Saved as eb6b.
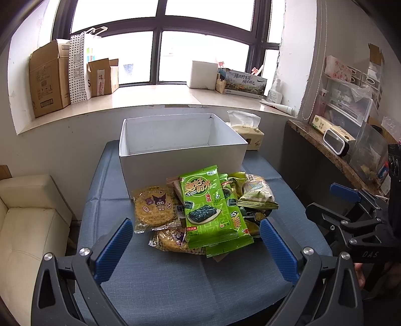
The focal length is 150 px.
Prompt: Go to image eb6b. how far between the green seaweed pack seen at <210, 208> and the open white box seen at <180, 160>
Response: Straight-line distance, the green seaweed pack seen at <210, 208> to the open white box seen at <180, 160>: 0.118 m.

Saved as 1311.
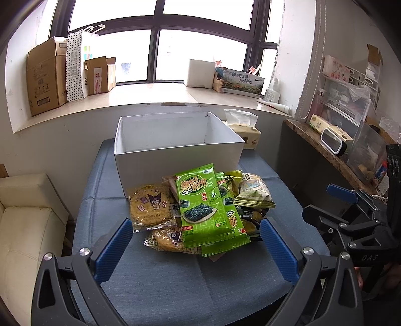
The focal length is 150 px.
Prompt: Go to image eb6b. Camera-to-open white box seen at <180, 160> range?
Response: Measured from the camera, the open white box seen at <180, 160> is 0.311 m away.

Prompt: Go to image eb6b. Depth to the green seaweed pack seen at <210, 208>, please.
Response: The camera is separated from the green seaweed pack seen at <210, 208> by 0.248 m.

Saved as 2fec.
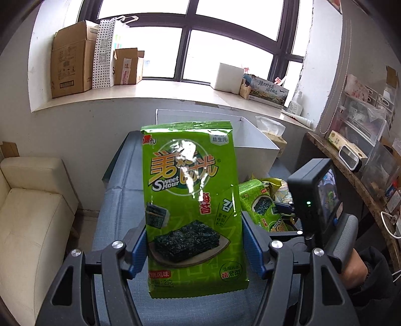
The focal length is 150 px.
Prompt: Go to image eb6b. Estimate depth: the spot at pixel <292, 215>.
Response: Seen from the camera, the spot at pixel <292, 215> lies at a depth of 0.341 m.

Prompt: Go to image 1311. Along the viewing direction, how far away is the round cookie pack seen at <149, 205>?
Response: Looking through the camera, the round cookie pack seen at <149, 205> is about 0.267 m away.

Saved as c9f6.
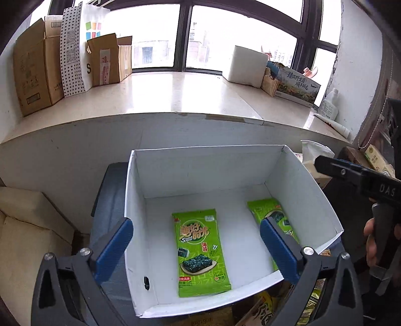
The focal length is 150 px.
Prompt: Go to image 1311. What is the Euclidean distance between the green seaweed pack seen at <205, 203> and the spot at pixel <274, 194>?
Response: Measured in 3D, the distance from the green seaweed pack seen at <205, 203> to the spot at pixel <274, 194> is 0.249 m.

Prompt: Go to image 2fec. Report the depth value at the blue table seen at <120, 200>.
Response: The distance from the camera to the blue table seen at <120, 200> is 0.291 m.

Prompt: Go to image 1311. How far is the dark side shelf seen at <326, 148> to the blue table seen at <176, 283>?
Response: A string stretched from the dark side shelf seen at <326, 148> to the blue table seen at <176, 283> would measure 0.702 m.

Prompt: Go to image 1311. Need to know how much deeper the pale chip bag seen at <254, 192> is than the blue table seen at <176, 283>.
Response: Relative to the camera, the pale chip bag seen at <254, 192> is deeper than the blue table seen at <176, 283> by 0.056 m.

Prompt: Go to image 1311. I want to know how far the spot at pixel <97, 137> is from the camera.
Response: The distance between the camera and the spot at pixel <97, 137> comes out to 0.494 m.

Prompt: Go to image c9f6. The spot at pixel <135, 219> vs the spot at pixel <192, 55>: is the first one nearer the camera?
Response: yes

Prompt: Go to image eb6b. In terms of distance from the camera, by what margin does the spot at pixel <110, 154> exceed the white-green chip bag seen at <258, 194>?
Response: How much farther the spot at pixel <110, 154> is than the white-green chip bag seen at <258, 194> from the camera: 0.196 m.

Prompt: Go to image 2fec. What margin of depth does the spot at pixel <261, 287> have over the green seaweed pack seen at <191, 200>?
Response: The front-to-back separation from the green seaweed pack seen at <191, 200> back to the spot at pixel <261, 287> is 0.094 m.

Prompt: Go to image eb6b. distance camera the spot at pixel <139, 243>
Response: The distance from the camera to the spot at pixel <139, 243> is 0.255 m.

